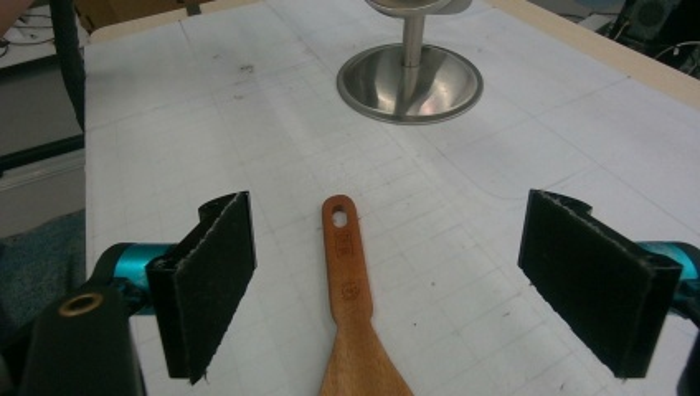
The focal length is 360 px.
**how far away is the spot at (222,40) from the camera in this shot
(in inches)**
The depth is 18 inches.

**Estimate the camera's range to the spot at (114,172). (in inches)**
Roughly 12 inches.

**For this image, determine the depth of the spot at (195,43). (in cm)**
Approximately 45 centimetres.

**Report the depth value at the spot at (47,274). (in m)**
Roughly 0.32 metres from the viewpoint.

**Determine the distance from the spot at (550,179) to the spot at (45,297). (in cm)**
About 43 centimetres.

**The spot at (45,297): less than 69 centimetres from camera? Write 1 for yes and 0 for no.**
1

